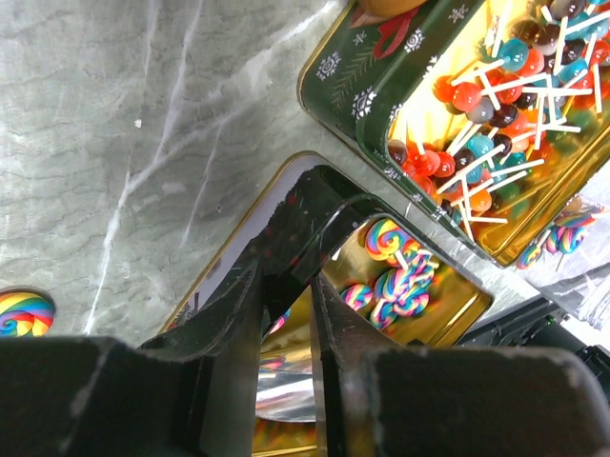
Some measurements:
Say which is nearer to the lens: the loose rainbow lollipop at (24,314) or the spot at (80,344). The spot at (80,344), by the look of it.
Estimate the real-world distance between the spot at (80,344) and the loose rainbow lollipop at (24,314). Straight line: 5.5 inches.
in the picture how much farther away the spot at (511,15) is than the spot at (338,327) 3.9 inches farther.
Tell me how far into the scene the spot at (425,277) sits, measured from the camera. That's 9.8 inches.
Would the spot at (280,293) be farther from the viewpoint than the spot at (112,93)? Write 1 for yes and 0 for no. 1
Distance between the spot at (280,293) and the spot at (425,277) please Roughly 5.5 inches.
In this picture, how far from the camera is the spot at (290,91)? Roughly 6.0 inches from the viewpoint.
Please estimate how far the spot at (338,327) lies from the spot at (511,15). Straight line: 7.5 inches.
